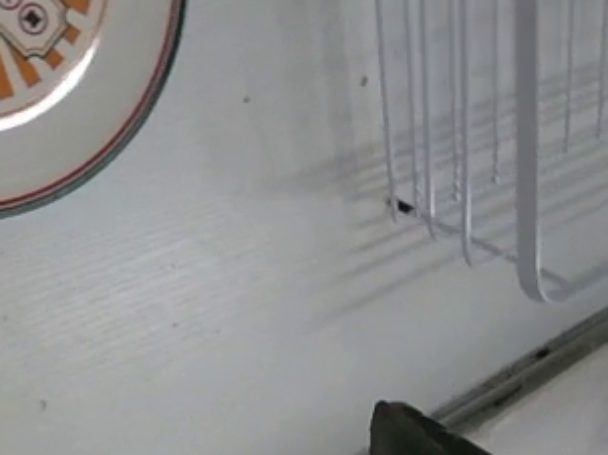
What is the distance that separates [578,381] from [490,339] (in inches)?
4.28

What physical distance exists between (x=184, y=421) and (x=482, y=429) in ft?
0.768

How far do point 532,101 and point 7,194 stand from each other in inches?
12.32

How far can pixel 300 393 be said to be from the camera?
422mm

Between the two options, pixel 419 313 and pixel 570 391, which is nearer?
pixel 419 313

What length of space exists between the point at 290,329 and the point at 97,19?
182 millimetres

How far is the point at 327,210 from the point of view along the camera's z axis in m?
0.409

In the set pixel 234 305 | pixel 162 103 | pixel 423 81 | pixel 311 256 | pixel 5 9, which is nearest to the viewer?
pixel 5 9

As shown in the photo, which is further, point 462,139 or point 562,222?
point 562,222

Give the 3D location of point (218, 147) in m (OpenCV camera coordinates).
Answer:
(-0.039, -0.035, 0.361)

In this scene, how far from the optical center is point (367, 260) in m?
0.434

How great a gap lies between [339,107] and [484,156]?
11.5 cm

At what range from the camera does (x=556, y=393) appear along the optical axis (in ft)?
1.882

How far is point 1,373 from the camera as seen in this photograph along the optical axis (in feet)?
1.021

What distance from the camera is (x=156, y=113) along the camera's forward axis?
338 mm

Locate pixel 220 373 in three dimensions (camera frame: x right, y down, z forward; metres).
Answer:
(-0.041, 0.072, 0.385)

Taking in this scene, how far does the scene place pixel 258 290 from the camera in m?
0.391

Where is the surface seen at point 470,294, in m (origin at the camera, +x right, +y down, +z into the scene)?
(0.099, 0.042, 0.496)

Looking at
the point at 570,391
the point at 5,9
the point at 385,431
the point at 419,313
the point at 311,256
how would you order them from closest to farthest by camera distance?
the point at 385,431 < the point at 5,9 < the point at 311,256 < the point at 419,313 < the point at 570,391

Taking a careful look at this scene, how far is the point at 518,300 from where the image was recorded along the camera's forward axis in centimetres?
52.8

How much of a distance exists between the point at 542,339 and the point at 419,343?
4.78 inches

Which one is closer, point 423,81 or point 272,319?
point 272,319

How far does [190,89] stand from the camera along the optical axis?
13.64 inches
